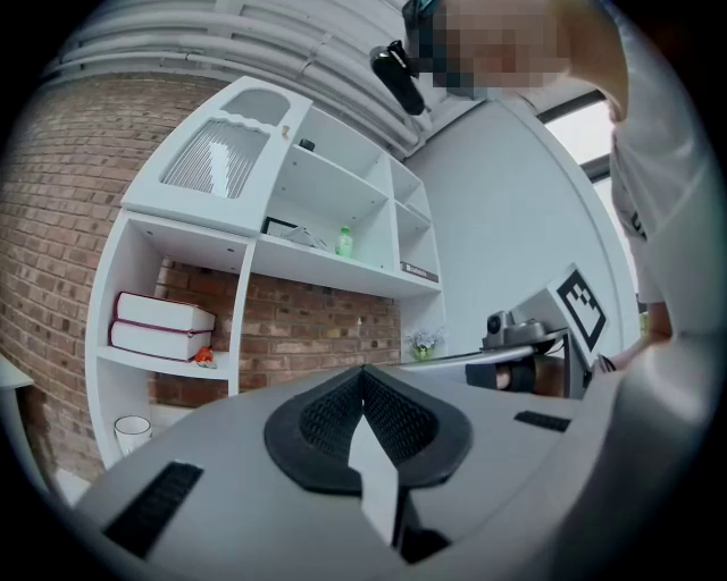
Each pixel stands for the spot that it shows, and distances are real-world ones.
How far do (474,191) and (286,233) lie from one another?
1173 millimetres

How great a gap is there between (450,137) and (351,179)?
131.2cm

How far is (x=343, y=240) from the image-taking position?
23.89 inches

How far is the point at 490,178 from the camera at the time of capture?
83.0 centimetres

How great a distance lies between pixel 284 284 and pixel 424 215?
663 millimetres

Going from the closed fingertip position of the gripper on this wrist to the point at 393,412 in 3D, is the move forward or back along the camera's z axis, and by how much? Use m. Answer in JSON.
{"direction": "back", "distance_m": 0.040}

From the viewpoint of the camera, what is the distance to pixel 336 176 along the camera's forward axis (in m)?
0.52

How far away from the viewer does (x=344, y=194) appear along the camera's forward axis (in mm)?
601

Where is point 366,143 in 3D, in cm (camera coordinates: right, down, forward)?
(2.8, -64.1, 65.6)

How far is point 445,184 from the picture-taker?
1.10 m

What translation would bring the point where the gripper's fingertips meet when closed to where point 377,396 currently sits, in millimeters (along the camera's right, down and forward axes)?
(2, 9, -27)

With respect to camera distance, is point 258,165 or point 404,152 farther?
point 404,152

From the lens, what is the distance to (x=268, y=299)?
563mm

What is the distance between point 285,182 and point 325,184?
14.2 cm

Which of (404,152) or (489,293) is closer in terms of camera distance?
(489,293)

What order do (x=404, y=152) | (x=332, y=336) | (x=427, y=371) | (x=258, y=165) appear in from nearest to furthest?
(x=427, y=371)
(x=258, y=165)
(x=332, y=336)
(x=404, y=152)

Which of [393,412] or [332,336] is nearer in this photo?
[393,412]

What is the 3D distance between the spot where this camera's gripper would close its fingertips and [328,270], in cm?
39.0

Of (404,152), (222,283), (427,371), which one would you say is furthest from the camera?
(404,152)

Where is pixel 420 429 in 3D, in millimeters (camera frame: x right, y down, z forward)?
(24, 58, 53)

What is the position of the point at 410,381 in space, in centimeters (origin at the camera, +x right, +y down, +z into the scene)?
(2.6, 5.1, 7.9)

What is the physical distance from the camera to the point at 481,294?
0.82m

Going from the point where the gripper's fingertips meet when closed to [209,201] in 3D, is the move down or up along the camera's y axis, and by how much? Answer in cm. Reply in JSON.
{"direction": "up", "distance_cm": 20.5}

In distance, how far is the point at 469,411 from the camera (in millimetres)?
47

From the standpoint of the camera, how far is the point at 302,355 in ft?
1.93

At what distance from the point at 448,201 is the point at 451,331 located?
88.5 centimetres

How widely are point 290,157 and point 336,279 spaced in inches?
16.45
